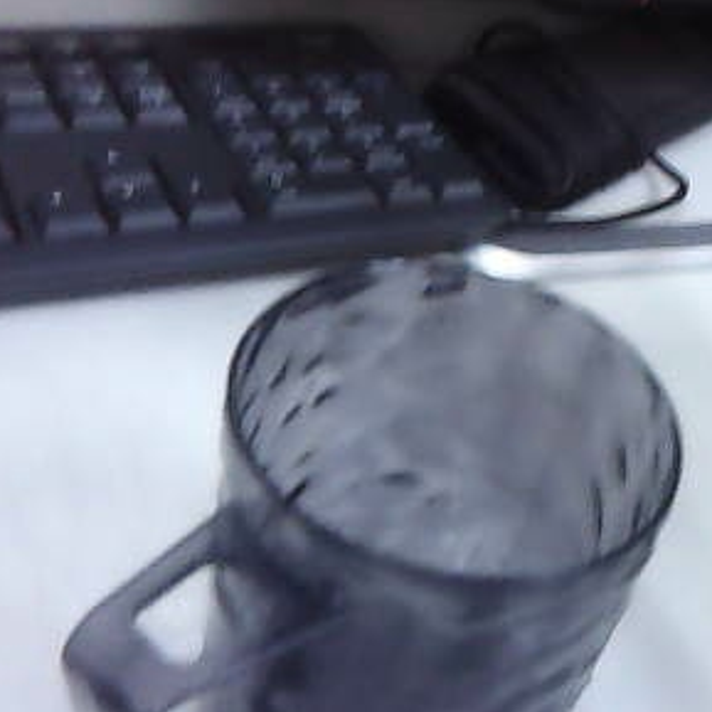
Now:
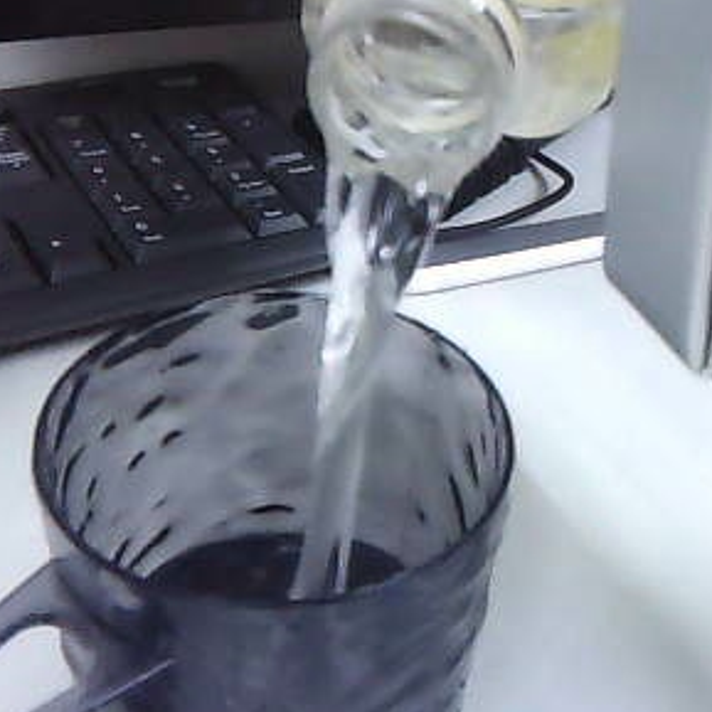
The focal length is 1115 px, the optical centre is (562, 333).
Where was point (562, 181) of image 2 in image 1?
[677, 186]
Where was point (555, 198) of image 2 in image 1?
[669, 203]
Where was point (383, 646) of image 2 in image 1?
[546, 633]
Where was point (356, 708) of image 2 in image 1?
[502, 691]
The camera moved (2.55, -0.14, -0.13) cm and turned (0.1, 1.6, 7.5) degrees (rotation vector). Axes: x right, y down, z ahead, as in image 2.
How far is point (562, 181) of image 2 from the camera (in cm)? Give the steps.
Match in image 1: (677, 186)
Lens distortion: small
Corrected for the turn = (677, 186) rotated by (-0.1, -1.6, -7.5) degrees = (626, 177)
Shift in x = 626 − 562 = 64 px
Pixels from centre = 626 − 562 = 64 px
Depth = (focal length × move right − pixels from centre × move ahead) / shift = (1115 × 2.55 − 64 × (-0.13)) / 64 = (2843.25 − (-8.32)) / 64 = 2851.57 / 64 = 44.6 cm
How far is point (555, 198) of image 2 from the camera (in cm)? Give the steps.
Match in image 1: (669, 203)
Lens distortion: small
Corrected for the turn = (669, 203) rotated by (-0.1, -1.6, -7.5) degrees = (620, 194)
Shift in x = 620 − 555 = 65 px
Pixels from centre = 620 − 562 = 58 px
Depth = (focal length × move right − pixels from centre × move ahead) / shift = (1115 × 2.55 − 58 × (-0.13)) / 65 = (2843.25 − (-7.54)) / 65 = 2850.79 / 65 = 43.9 cm
